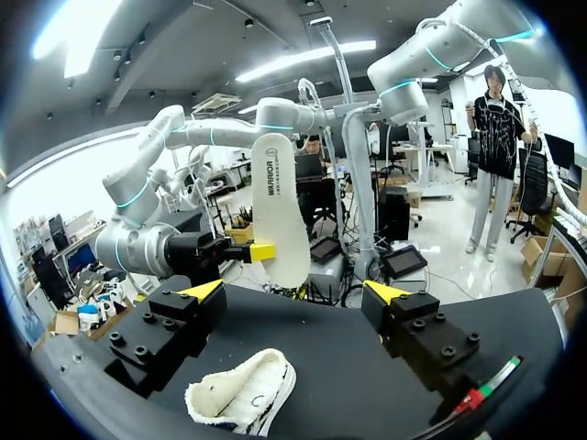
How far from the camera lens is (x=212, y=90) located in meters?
4.077

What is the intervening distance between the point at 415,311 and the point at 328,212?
2359mm

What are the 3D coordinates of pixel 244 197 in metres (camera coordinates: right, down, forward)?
(-1.265, -0.435, 4.697)

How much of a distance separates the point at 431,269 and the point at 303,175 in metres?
1.356

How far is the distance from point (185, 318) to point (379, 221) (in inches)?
58.62

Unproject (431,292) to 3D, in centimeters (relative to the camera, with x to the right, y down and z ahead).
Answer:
(97.5, 55.9, 105.4)

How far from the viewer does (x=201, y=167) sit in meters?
1.566

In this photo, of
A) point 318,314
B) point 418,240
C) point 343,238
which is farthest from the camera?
point 418,240

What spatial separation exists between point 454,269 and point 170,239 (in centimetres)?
181.0

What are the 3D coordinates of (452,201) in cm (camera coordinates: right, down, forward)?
(244.1, -21.4, 227.9)

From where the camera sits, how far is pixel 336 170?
1093 mm

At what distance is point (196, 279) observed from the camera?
27.1cm

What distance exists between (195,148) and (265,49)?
3.310 m

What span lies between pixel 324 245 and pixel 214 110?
5385mm

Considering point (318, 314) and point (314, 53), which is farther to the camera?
point (314, 53)

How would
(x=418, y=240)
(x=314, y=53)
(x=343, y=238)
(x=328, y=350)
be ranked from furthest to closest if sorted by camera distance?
(x=314, y=53) → (x=418, y=240) → (x=343, y=238) → (x=328, y=350)

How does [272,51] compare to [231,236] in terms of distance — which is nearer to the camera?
[231,236]

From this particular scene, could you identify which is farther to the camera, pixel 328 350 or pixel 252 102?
pixel 252 102

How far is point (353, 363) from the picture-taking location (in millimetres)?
242

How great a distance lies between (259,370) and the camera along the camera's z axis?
247mm

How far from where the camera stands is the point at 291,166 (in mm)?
283

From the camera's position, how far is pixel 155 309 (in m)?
0.060

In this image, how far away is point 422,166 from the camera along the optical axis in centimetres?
296.5
